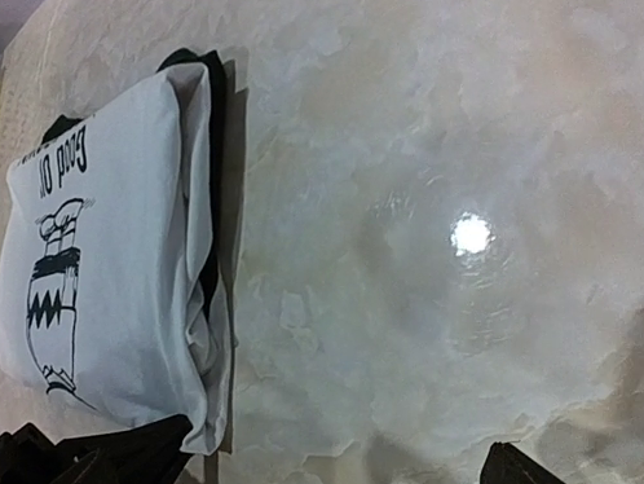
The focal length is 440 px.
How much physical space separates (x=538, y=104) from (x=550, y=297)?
72 millimetres

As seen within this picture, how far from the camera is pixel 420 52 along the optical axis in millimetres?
178

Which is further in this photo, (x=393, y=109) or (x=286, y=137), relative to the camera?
(x=286, y=137)

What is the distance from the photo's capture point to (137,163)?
20.7cm

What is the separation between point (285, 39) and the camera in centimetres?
21.9

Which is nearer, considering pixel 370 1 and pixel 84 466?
pixel 84 466

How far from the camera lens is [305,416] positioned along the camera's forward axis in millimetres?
188

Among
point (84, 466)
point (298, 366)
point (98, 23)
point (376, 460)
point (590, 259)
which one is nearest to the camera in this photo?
point (84, 466)

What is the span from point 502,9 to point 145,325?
0.714 feet

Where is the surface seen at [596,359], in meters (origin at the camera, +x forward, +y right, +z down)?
(0.131, 0.097, 0.040)

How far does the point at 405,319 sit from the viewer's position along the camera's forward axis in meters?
0.170

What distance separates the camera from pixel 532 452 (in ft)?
0.452

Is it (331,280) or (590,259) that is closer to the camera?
(590,259)

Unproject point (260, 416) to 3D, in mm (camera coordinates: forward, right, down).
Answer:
(201, -29, 84)

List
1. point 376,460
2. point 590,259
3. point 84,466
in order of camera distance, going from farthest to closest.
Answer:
1. point 376,460
2. point 590,259
3. point 84,466

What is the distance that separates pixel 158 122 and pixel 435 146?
0.420ft

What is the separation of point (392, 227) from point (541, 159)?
65mm

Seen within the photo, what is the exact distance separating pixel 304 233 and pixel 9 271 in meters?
0.269

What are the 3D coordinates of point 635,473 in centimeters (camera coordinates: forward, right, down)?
(11.6, 11.4, 8.1)

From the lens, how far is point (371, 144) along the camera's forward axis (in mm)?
186

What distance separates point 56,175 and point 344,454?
0.873ft

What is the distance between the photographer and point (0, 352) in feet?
0.985

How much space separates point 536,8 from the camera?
0.152 meters
